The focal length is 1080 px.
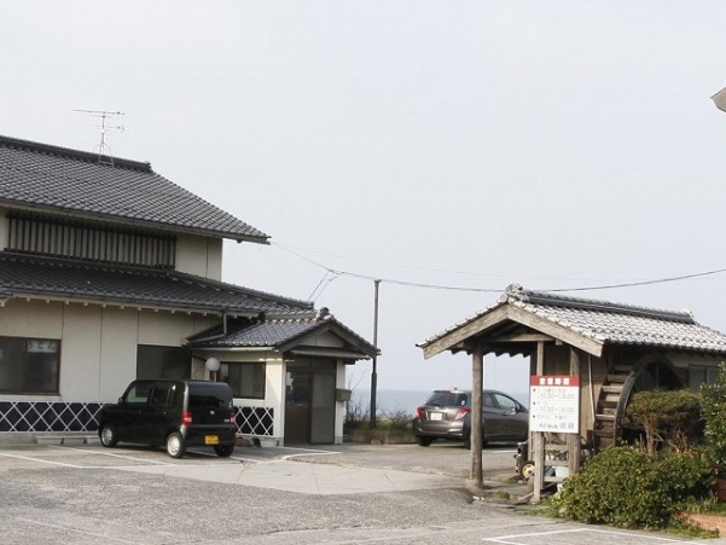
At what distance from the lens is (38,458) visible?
65.1 ft

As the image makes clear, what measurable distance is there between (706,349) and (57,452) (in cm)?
1233

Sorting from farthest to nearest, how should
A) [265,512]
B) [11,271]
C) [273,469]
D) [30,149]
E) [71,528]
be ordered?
[30,149] → [11,271] → [273,469] → [265,512] → [71,528]

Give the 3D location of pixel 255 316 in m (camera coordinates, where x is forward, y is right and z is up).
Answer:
(28.16, -2.82, -1.14)

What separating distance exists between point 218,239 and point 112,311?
5.26 metres

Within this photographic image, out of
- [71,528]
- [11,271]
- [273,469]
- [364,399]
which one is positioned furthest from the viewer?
[364,399]

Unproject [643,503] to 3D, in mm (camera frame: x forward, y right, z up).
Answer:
(14045, 3496, -2908)

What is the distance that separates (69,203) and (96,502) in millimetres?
13594

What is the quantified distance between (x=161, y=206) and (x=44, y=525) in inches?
722

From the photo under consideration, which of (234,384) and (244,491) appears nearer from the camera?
(244,491)

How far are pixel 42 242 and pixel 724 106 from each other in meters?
17.5

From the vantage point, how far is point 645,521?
1402 cm

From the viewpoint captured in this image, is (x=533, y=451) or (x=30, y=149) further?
(x=30, y=149)

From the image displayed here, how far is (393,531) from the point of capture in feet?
43.6

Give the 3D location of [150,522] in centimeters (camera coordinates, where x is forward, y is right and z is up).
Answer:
(1269, -253, -298)

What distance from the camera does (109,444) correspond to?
77.3 feet

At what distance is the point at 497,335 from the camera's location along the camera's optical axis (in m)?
17.6

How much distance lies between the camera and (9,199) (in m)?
24.8

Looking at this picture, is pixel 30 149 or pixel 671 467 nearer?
pixel 671 467

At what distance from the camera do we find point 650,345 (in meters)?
16.6

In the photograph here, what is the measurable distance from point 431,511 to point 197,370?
13.3 meters

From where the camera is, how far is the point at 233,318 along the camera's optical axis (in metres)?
28.1

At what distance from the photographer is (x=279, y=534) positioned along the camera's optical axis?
12.4 meters
